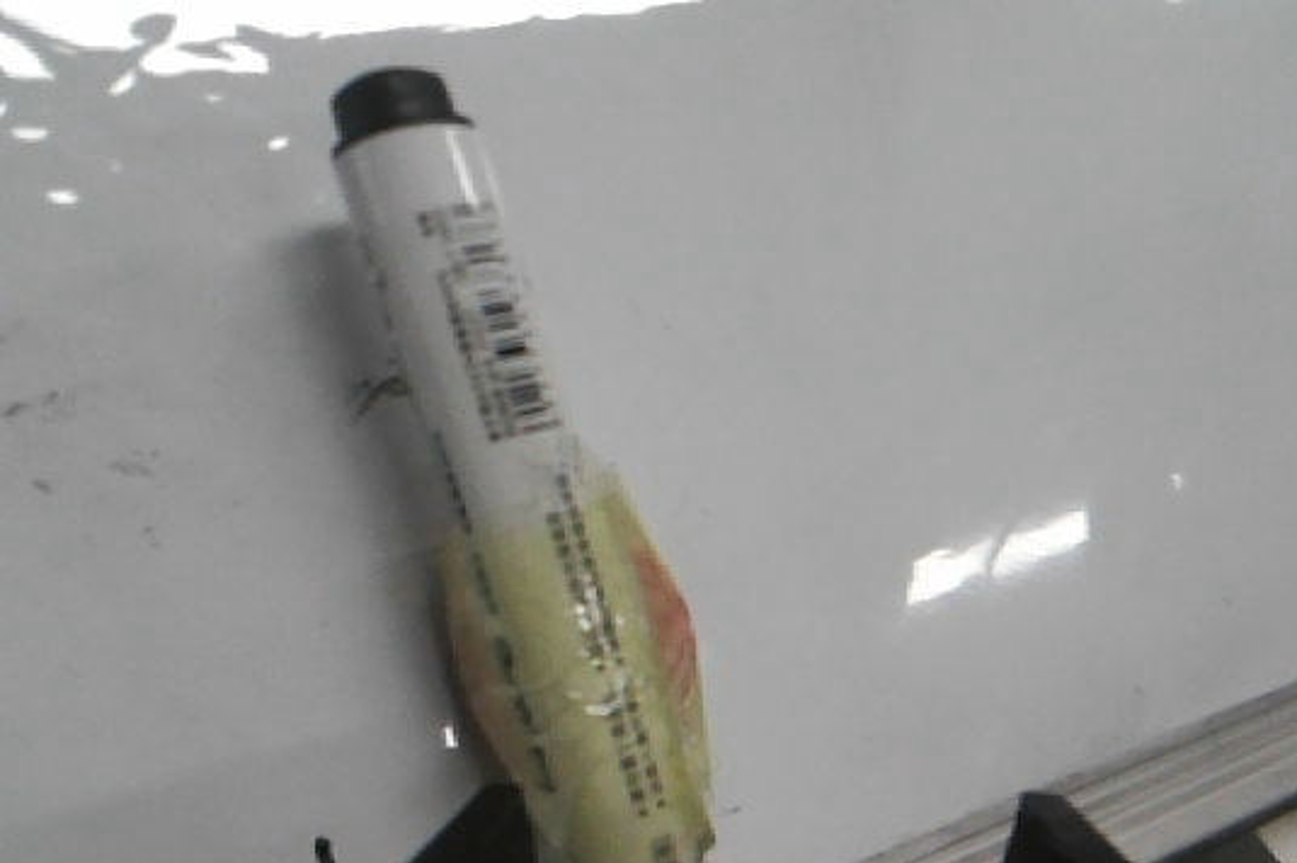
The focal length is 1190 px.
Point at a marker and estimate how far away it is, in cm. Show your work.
Pixel: (573, 631)
Edges: (455, 639), (666, 575)
Apparent size = √((666 − 455)² + (639 − 575)²) = 220 px
Physical size ≈ 2.6 cm
Depth = focal length × physical size / apparent size = 1190 × 2.6 / 220 = 14.1 cm
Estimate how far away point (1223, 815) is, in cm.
20.5
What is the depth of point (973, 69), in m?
0.197
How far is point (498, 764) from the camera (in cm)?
15.5
